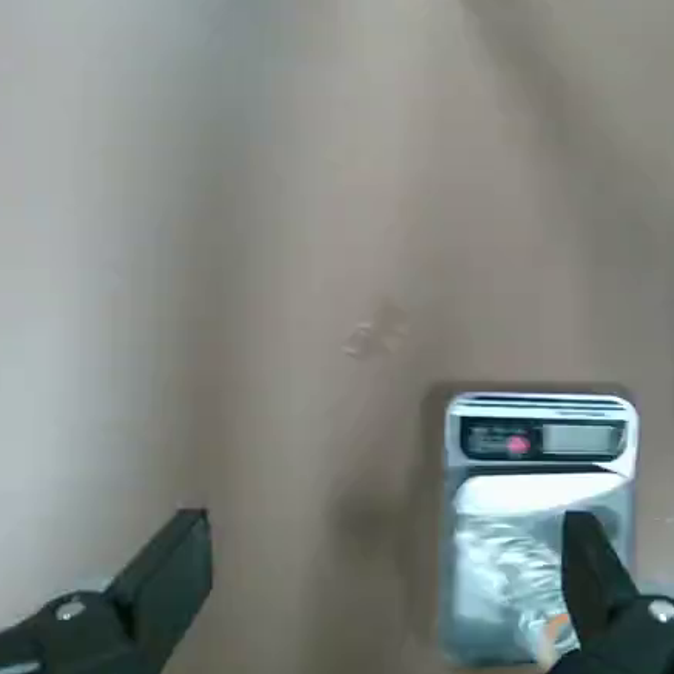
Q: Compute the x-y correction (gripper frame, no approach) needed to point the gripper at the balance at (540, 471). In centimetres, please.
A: right by 9.4 cm; down by 9.9 cm
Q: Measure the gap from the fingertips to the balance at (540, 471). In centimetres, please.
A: 32.5 cm
